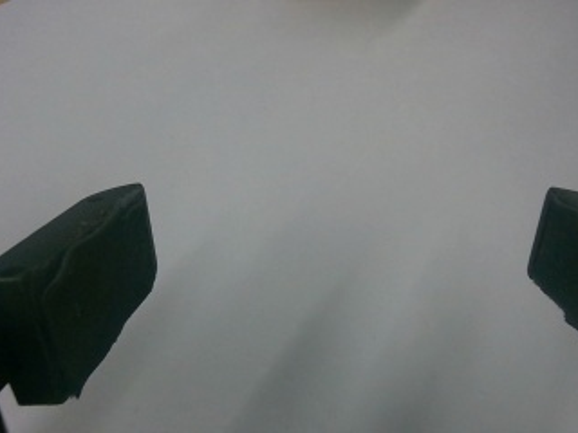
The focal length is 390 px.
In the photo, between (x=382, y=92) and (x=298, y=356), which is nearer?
(x=298, y=356)

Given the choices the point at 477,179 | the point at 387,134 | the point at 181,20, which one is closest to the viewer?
the point at 477,179

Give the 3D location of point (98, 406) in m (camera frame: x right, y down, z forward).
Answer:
(-0.061, 0.062, 0.130)

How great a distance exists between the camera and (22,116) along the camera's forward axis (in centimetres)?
23.0

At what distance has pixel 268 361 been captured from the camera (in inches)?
5.27

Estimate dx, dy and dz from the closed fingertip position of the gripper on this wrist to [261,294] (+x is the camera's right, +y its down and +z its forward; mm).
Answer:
(-22, 34, 42)

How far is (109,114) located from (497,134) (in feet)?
0.684

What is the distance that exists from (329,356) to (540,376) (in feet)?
0.228

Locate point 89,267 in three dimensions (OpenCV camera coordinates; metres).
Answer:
(-0.033, 0.008, 0.066)

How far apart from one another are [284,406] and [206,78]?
191 millimetres

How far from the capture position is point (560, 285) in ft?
0.257

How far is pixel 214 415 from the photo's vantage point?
125 mm

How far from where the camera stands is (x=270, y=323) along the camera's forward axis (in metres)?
0.142

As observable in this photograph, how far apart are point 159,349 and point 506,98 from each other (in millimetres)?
209

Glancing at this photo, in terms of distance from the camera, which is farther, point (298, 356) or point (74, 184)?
point (74, 184)

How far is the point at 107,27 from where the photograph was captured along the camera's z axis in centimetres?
28.9

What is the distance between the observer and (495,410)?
11.8 cm

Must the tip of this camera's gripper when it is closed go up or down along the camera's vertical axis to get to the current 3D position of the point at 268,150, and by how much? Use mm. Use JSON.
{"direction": "up", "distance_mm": 28}

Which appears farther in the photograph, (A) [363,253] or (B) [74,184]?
(B) [74,184]

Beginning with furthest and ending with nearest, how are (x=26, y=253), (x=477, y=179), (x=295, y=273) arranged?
(x=477, y=179) → (x=295, y=273) → (x=26, y=253)

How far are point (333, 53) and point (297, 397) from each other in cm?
20.3

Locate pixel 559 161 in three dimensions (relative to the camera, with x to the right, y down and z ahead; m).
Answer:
(0.128, -0.026, 0.177)

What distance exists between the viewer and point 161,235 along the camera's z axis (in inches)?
6.70

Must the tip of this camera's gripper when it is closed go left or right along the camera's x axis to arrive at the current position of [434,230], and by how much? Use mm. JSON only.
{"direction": "right", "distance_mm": 49}

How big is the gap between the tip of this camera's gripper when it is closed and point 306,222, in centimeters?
6.1

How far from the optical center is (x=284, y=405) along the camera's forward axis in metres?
0.125

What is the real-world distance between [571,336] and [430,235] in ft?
0.197
